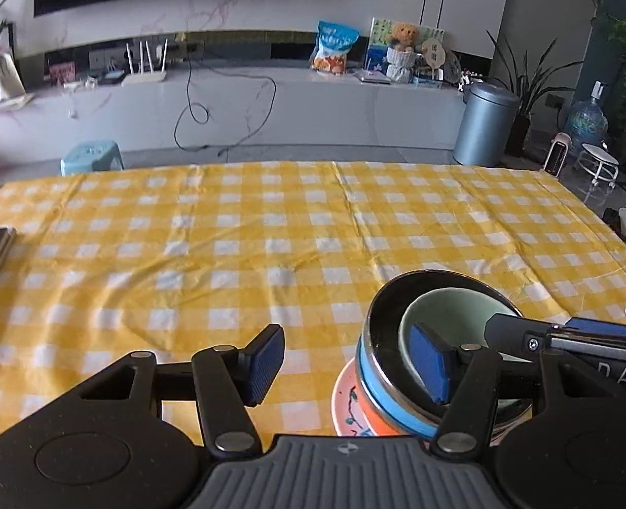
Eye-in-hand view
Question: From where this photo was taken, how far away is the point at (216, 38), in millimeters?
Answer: 1501mm from the camera.

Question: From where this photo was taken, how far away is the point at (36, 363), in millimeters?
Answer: 285mm from the camera.

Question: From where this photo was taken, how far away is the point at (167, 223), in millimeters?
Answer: 474mm from the camera.

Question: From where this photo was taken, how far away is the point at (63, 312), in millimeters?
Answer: 337mm from the camera.

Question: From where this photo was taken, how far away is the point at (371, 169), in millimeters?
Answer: 638mm from the camera.

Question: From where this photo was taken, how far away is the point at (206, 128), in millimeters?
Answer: 1504mm from the camera.

